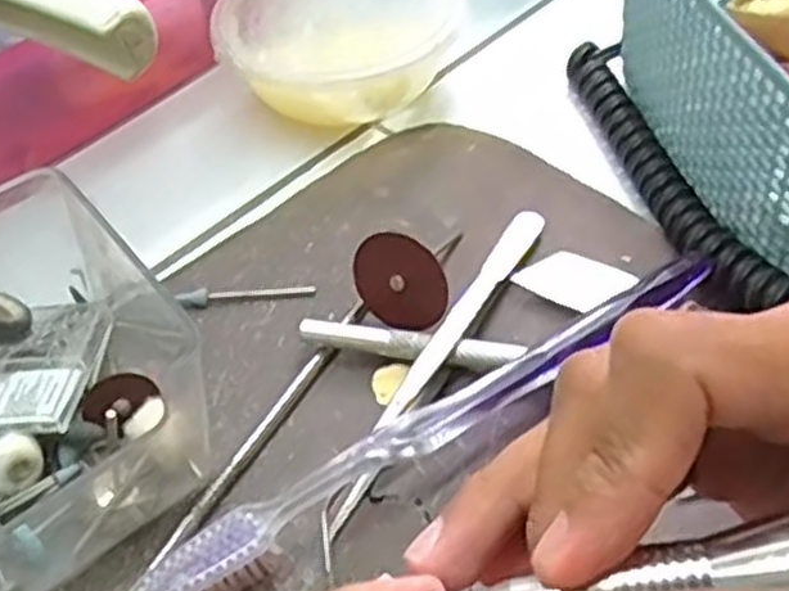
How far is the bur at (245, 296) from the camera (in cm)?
30.6
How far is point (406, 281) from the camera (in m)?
0.283
